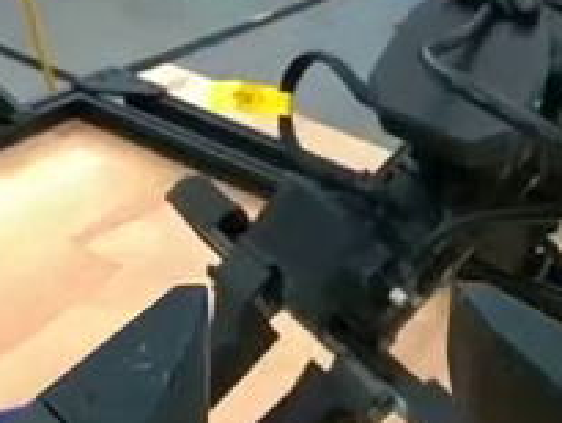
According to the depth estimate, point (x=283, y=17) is 411.6 centimeters from the camera.
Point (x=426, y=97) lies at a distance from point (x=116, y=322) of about 27.3 centimeters.
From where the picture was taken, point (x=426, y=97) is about 33.5 centimeters away.
